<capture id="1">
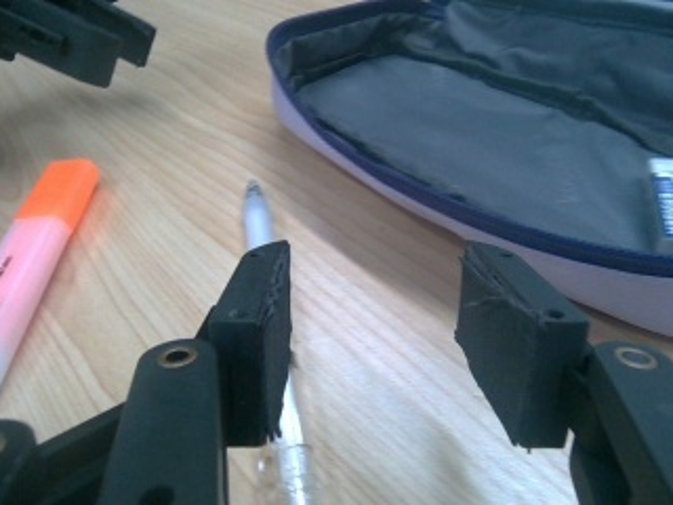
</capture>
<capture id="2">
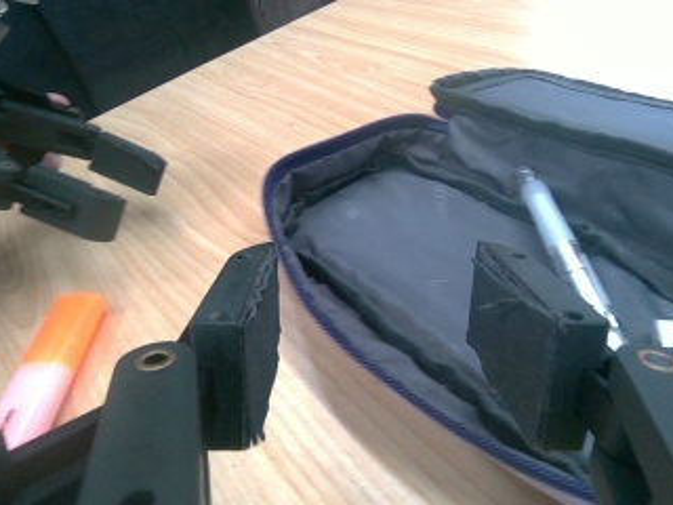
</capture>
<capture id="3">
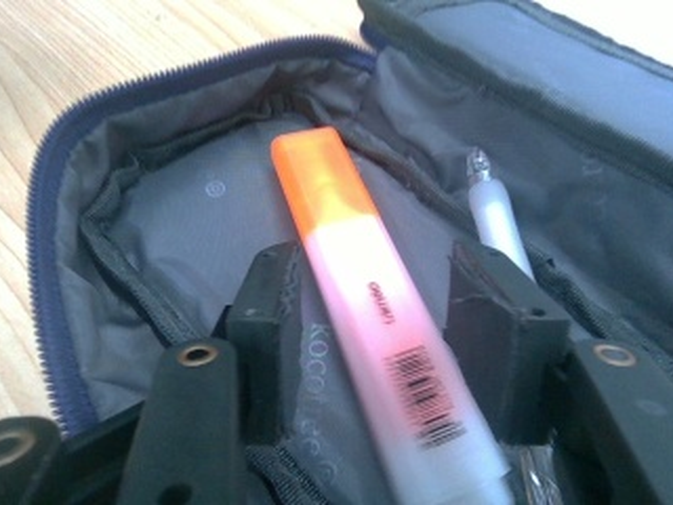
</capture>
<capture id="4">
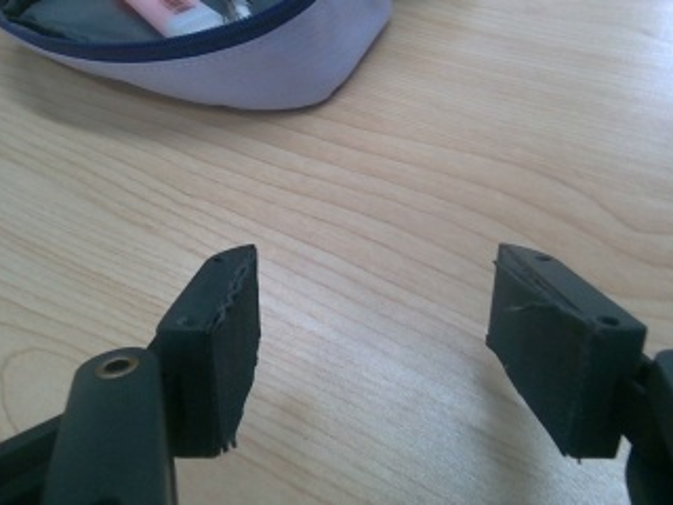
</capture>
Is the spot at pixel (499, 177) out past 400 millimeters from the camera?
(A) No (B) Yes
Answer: (A) No
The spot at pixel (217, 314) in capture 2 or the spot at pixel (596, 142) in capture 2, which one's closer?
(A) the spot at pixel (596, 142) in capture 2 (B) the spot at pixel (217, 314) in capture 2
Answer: (B) the spot at pixel (217, 314) in capture 2
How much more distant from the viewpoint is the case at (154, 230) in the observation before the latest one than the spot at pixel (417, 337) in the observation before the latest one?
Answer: 26 millimeters.
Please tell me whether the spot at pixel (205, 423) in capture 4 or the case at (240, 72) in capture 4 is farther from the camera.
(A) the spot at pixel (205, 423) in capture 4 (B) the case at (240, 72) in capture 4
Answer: (B) the case at (240, 72) in capture 4
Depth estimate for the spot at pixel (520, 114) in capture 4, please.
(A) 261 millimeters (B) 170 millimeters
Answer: (B) 170 millimeters
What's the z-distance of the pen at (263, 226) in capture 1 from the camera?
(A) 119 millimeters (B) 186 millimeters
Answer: (B) 186 millimeters
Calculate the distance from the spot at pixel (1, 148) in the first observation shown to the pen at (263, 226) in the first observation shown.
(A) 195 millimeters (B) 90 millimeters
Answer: (A) 195 millimeters
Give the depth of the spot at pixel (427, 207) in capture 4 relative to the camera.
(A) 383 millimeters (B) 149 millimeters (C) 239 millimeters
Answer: (B) 149 millimeters
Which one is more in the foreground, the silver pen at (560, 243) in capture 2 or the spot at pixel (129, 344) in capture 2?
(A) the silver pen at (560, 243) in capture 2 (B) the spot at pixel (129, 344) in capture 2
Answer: (A) the silver pen at (560, 243) in capture 2
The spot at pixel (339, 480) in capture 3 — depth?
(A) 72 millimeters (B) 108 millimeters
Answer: (B) 108 millimeters
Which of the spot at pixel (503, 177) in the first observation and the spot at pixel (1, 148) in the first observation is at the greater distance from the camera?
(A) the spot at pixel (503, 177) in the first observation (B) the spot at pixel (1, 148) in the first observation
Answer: (B) the spot at pixel (1, 148) in the first observation
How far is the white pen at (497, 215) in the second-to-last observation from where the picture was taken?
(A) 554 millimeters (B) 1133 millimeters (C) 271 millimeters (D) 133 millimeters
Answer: (D) 133 millimeters
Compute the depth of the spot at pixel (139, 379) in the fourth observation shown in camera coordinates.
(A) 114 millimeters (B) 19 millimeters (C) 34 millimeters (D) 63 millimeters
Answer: (D) 63 millimeters
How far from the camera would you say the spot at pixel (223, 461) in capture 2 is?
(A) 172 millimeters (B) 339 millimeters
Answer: (A) 172 millimeters
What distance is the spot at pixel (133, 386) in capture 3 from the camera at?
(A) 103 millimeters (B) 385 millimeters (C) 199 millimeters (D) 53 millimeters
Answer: (A) 103 millimeters
